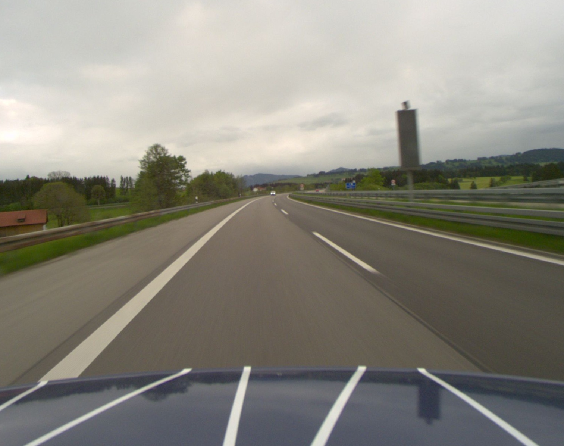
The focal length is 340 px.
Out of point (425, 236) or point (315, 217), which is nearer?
point (425, 236)

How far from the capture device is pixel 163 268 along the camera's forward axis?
7.62 m

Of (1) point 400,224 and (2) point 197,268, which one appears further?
(1) point 400,224

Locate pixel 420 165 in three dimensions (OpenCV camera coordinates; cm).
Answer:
(724, -308, 1869)

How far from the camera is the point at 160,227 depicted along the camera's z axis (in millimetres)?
17115

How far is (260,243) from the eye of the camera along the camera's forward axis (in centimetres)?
1137

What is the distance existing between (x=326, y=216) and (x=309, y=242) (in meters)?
11.5

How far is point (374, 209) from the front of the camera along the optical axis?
2039 centimetres

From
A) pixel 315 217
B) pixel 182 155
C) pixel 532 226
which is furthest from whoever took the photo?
pixel 182 155

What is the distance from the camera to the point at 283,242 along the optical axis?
11.4 m

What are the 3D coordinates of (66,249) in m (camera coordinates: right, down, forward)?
(-6.28, 0.77, 9.36)

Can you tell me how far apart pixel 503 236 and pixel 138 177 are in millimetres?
37514

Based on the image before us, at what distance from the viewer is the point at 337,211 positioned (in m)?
27.5

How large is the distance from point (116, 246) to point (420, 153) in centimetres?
1565

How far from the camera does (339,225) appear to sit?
16.9 meters

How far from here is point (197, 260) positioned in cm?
843

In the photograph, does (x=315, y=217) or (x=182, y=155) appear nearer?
(x=315, y=217)

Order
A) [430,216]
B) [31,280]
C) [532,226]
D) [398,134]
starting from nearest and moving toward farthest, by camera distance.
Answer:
[31,280] < [532,226] < [430,216] < [398,134]

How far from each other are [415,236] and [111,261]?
10.0 m

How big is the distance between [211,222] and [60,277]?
12.5 m

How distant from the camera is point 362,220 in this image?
1932cm

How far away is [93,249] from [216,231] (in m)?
5.24

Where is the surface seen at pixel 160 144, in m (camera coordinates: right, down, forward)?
(-14.87, -9.47, 39.14)
